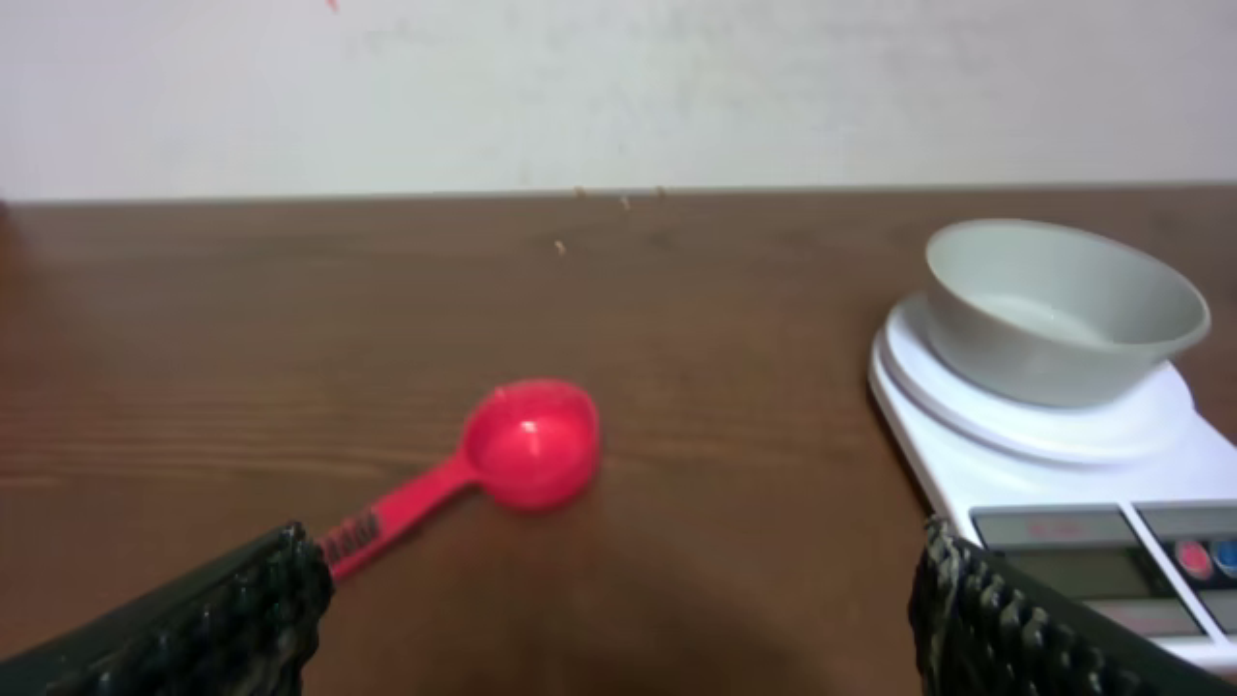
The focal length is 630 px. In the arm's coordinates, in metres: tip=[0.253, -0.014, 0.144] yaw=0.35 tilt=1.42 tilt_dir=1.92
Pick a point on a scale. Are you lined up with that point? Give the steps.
Scale: at (1089, 490)
Spot straight below the gripper: below the picture
Gap right in the picture ~ 0.204 m
Gap up in the picture ~ 0.130 m
Picture right, in the arm's axes = (cos(yaw), sin(yaw)) = (cos(0.35), sin(0.35)) = (0.939, 0.343)
Picture up, in the arm's axes = (-sin(yaw), cos(yaw)) = (-0.343, 0.939)
Move = gap right * picture right + gap up * picture up = 0.204 * (0.939, 0.343) + 0.130 * (-0.343, 0.939) = (0.147, 0.192) m
Target = tip + move = (0.253, -0.014) + (0.147, 0.192) = (0.400, 0.178) m
Length of the move = sqrt(0.147**2 + 0.192**2) = 0.242 m
Lined up (within 0.02 m)? 0.242 >= 0.02, so no
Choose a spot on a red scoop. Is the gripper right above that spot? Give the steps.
Red scoop: at (530, 445)
Spot straight below the gripper: below the picture
Gap right in the picture ~ -0.047 m
Gap up in the picture ~ 0.174 m
Picture right, in the arm's axes = (cos(yaw), sin(yaw)) = (cos(0.35), sin(0.35)) = (0.939, 0.343)
Picture up, in the arm's axes = (-sin(yaw), cos(yaw)) = (-0.343, 0.939)
Move = gap right * picture right + gap up * picture up = -0.047 * (0.939, 0.343) + 0.174 * (-0.343, 0.939) = (-0.104, 0.147) m
Target = tip + move = (0.253, -0.014) + (-0.104, 0.147) = (0.149, 0.133) m
Length of the move = sqrt((-0.104)**2 + 0.147**2) = 0.180 m
Lined up (within 0.02 m)? 0.180 >= 0.02, so no
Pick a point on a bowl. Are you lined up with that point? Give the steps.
Bowl: at (1064, 312)
Spot straight below the gripper: below the picture
Gap right in the picture ~ 0.243 m
Gap up in the picture ~ 0.237 m
Picture right, in the arm's axes = (cos(yaw), sin(yaw)) = (cos(0.35), sin(0.35)) = (0.939, 0.343)
Picture up, in the arm's axes = (-sin(yaw), cos(yaw)) = (-0.343, 0.939)
Move = gap right * picture right + gap up * picture up = 0.243 * (0.939, 0.343) + 0.237 * (-0.343, 0.939) = (0.147, 0.306) m
Target = tip + move = (0.253, -0.014) + (0.147, 0.306) = (0.400, 0.292) m
Length of the move = sqrt(0.147**2 + 0.306**2) = 0.339 m
Lined up (within 0.02 m)? 0.339 >= 0.02, so no
